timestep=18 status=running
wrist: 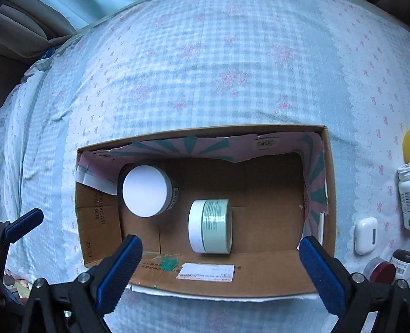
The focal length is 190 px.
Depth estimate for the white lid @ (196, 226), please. 19.7 cm.
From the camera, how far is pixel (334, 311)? 4.8 cm.
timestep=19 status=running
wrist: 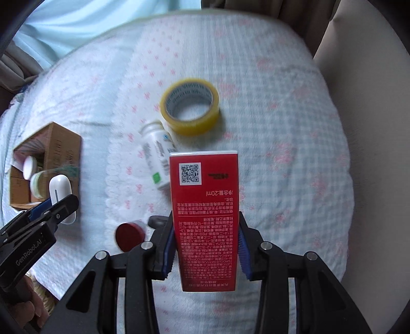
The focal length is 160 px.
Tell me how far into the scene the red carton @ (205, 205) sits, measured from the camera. 8.2 cm.
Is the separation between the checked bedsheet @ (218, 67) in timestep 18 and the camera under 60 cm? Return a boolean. True
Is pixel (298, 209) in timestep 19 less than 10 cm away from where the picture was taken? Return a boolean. False
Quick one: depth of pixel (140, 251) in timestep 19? 6.7 cm.
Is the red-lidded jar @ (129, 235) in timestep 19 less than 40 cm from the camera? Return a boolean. True
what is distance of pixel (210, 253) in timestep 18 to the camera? 23.2 cm.
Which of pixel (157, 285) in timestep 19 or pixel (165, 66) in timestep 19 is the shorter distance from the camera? Pixel (157, 285) in timestep 19.
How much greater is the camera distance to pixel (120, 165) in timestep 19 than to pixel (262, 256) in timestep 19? 18.7 cm.
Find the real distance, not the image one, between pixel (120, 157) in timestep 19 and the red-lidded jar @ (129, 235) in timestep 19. 14.0 cm.
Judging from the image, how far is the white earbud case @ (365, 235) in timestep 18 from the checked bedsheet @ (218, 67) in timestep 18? 34.9 cm.
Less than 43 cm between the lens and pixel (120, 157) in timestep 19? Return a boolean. True
